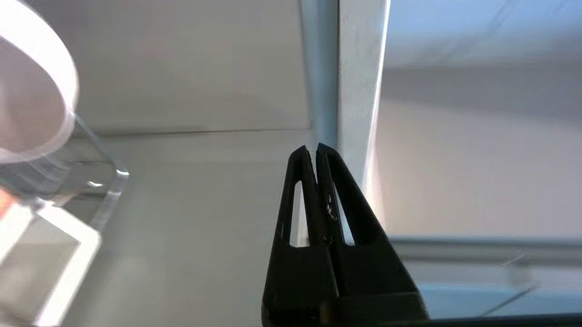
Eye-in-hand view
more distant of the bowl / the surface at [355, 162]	The surface at [355, 162]
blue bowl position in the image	Blue bowl not found
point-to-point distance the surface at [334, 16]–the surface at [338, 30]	0.014 m
